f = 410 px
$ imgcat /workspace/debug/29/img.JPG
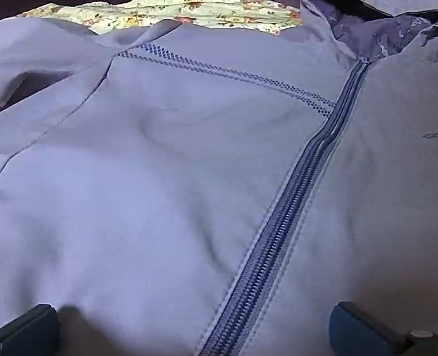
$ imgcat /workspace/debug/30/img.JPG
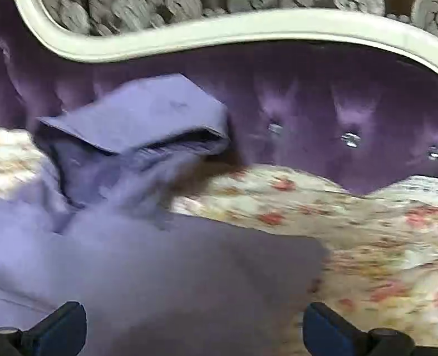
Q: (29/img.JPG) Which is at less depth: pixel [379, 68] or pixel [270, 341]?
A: Pixel [270, 341]
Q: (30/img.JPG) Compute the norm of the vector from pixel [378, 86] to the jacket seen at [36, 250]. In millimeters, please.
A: Around 379 mm
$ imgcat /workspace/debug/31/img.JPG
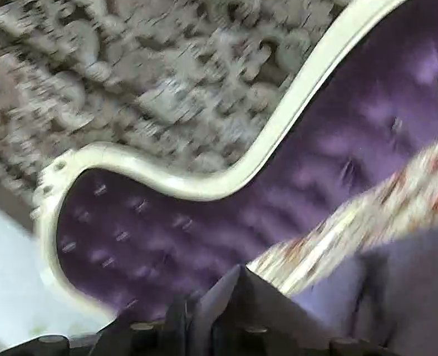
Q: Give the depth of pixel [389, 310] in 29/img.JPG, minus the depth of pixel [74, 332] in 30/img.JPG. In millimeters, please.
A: 27 mm
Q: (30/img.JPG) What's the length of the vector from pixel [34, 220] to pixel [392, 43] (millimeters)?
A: Around 402 mm
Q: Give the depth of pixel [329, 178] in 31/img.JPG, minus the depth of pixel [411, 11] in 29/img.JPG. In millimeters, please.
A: 250 mm
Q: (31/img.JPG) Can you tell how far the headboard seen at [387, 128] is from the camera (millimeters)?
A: Around 506 mm
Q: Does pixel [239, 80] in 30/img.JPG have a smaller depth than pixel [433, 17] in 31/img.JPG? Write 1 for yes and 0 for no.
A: 0
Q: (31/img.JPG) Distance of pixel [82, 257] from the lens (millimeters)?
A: Around 971 mm
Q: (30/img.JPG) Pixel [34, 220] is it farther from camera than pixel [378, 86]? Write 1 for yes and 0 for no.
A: 0
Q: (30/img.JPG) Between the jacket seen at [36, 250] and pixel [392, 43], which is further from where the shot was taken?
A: Pixel [392, 43]
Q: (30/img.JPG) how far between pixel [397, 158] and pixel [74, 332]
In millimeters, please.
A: Around 411 mm
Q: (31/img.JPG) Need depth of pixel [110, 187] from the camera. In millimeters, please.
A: Around 903 mm
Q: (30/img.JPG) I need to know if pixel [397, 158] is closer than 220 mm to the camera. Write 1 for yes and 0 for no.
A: 0
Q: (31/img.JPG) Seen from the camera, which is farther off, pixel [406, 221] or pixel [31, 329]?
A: Pixel [31, 329]
